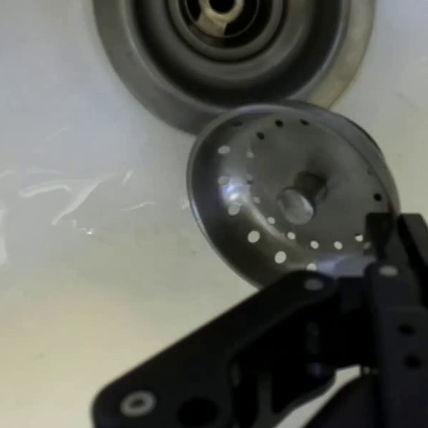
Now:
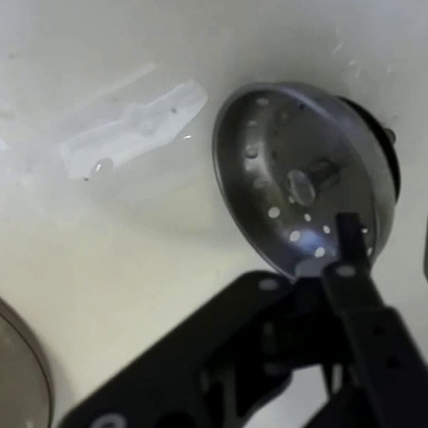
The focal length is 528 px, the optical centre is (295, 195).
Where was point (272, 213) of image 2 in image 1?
moved
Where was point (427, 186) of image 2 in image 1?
hidden
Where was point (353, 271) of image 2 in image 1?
on the gripper
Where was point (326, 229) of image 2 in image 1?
moved
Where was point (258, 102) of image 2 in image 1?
moved
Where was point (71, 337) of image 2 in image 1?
out of view
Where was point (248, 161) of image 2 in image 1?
moved
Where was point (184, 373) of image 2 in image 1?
on the gripper
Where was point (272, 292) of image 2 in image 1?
on the gripper
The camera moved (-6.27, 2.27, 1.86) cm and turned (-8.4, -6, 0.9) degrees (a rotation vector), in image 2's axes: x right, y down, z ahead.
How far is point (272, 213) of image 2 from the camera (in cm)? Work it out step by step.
Match in image 1: it moved, so can't triangulate
Depth ≈ 21.4 cm
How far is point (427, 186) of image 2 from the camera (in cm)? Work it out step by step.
Match in image 1: hidden, so can't triangulate
Depth ≈ 24.6 cm
